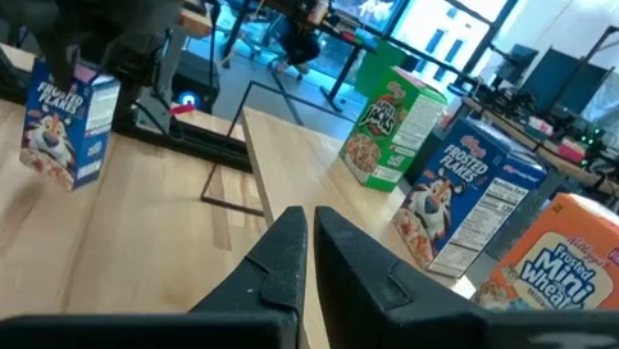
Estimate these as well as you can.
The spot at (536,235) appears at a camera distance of 28.9 cm.
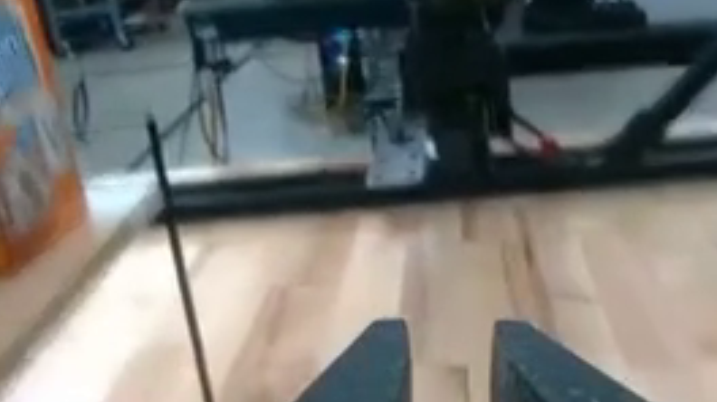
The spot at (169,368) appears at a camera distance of 55.5 cm.
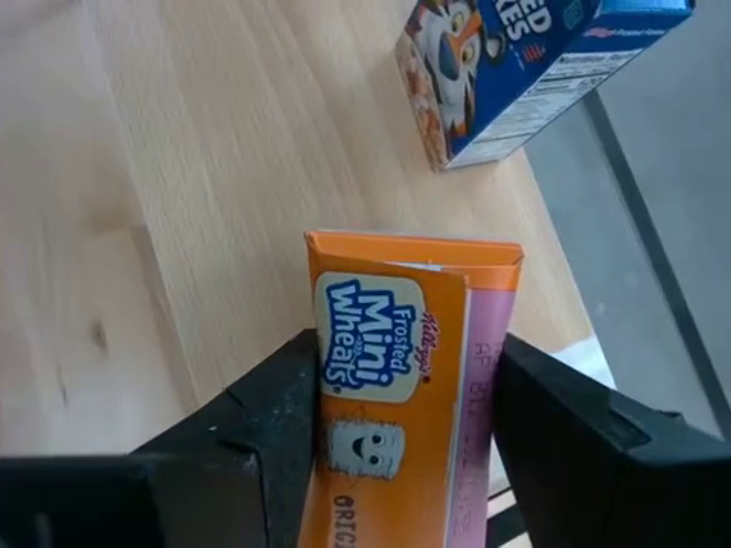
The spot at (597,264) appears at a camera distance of 144.9 cm.
